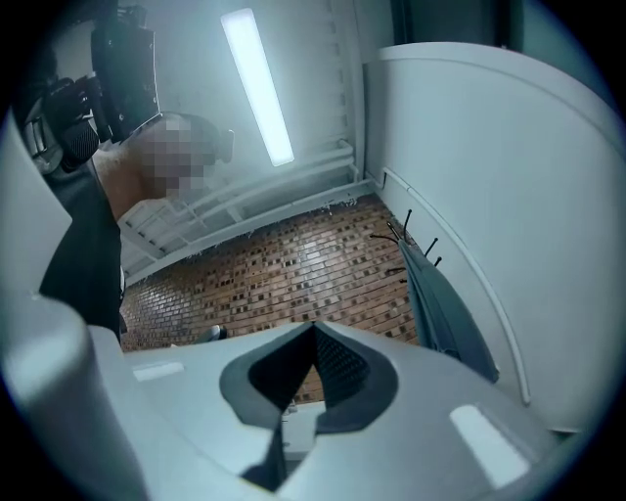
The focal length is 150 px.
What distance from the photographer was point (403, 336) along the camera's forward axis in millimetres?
837

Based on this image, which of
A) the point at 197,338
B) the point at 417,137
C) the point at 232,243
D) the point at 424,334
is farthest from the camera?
the point at 232,243

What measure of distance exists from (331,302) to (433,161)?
1.21 metres

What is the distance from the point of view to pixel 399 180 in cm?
109.1

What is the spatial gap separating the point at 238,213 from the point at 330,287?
1.40m

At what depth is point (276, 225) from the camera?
62.66 inches

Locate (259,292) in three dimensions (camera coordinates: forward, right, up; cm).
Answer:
(120.9, -47.4, -37.3)

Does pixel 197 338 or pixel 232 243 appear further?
pixel 232 243

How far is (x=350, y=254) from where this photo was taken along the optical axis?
1243mm

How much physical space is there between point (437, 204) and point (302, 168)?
1.25 m

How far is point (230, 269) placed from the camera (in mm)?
1395

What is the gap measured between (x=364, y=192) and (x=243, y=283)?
1644 millimetres

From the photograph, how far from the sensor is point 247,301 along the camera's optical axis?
1.18 metres

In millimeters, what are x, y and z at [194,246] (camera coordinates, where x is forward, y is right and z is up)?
(1656, -1609, 41)

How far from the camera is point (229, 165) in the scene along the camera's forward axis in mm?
1356

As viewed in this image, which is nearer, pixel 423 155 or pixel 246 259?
pixel 423 155

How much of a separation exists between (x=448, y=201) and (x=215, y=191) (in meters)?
2.00

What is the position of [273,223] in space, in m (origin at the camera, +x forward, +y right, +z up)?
(1.616, -0.462, 0.288)

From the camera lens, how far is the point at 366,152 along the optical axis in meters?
1.45

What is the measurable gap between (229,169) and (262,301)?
4.703 ft

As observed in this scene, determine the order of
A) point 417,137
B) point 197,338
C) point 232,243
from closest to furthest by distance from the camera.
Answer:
1. point 417,137
2. point 197,338
3. point 232,243

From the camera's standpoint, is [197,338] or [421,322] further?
[197,338]

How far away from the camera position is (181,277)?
4.894 feet
